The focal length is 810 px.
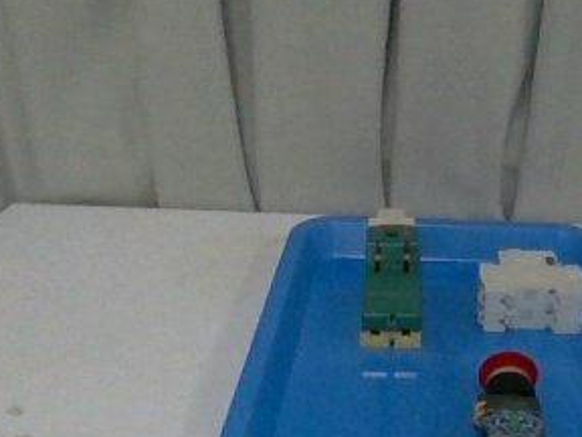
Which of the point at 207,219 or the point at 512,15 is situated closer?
the point at 512,15

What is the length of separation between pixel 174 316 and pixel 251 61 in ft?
0.734

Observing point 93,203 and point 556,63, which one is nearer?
point 556,63

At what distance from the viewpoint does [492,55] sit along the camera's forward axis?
0.648 meters

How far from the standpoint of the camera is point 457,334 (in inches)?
22.58

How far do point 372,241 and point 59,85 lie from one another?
0.310 m

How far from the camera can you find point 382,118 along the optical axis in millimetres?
704

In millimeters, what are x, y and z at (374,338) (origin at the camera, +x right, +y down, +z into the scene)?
(59, 84, 560)

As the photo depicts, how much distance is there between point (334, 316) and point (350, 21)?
23.4 centimetres

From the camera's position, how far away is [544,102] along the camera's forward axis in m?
0.659

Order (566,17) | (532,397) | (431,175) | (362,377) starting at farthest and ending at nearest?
(431,175), (566,17), (362,377), (532,397)

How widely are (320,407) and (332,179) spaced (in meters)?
0.271

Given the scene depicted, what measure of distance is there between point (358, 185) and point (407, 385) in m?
0.249

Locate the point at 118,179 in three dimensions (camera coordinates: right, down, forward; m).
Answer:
(-0.157, -0.035, 0.775)

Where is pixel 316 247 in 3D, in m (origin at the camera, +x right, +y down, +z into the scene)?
(0.022, 0.025, 0.670)

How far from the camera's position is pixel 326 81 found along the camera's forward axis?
0.681 m

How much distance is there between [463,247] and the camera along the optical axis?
669 mm

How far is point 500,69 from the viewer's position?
2.144ft

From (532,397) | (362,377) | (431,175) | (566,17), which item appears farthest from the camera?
(431,175)

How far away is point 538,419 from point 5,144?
0.547 m

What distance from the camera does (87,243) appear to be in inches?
28.94

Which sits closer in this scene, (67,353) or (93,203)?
(67,353)

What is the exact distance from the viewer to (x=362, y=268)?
0.667 metres
